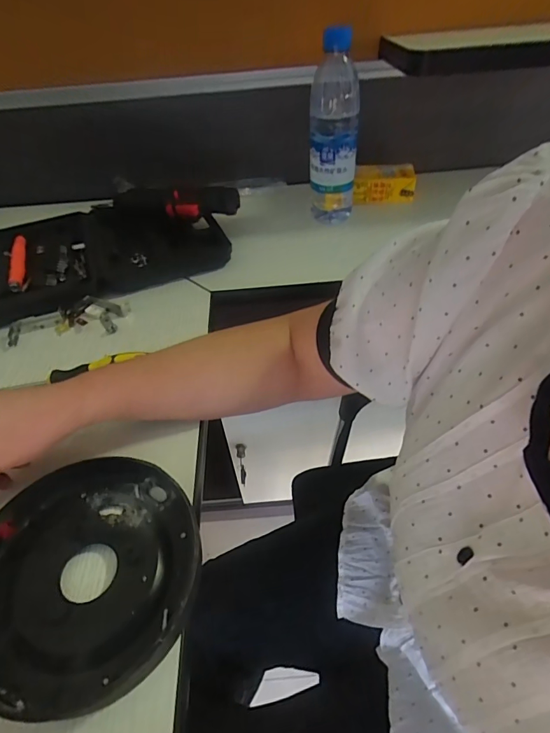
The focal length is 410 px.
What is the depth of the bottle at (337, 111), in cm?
54.4
